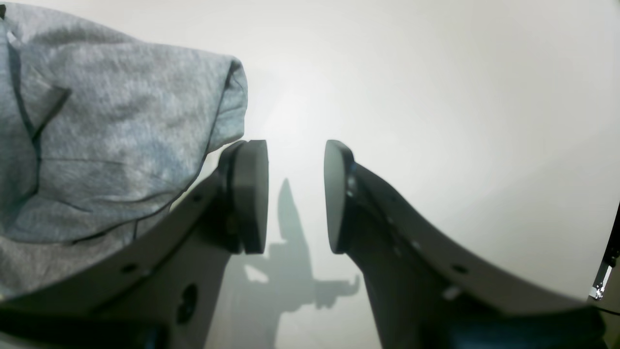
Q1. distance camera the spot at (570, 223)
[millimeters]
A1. around 257 millimeters

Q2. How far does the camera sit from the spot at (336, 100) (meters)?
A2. around 0.210 meters

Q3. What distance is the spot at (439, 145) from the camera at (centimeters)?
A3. around 22.7 centimeters

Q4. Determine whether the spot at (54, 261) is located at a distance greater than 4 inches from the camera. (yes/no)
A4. yes

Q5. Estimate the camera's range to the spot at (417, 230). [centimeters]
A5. around 6.5 centimeters

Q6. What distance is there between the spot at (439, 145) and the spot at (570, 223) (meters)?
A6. around 0.165 meters

